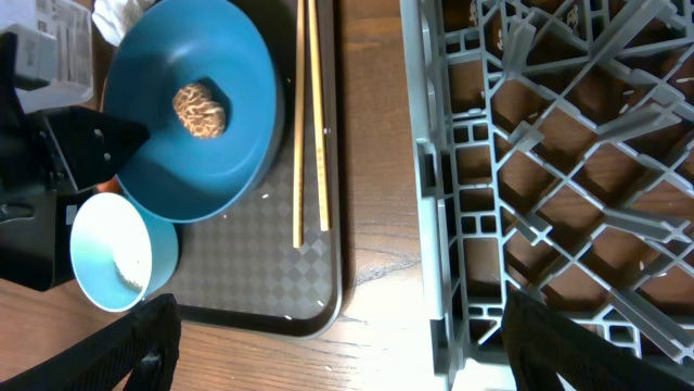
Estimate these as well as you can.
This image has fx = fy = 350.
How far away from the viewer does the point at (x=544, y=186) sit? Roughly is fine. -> roughly 25 centimetres
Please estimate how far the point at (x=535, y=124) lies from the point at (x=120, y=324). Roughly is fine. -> roughly 25 centimetres
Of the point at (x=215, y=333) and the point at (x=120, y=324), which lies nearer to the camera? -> the point at (x=120, y=324)
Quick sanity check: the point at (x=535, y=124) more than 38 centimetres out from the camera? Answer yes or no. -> no
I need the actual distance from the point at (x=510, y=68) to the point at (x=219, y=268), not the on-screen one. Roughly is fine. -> roughly 31 centimetres
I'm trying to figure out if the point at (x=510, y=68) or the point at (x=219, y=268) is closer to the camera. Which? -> the point at (x=510, y=68)
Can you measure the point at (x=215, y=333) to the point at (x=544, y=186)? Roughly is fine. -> roughly 34 centimetres
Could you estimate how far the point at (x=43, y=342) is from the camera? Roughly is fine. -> roughly 48 centimetres
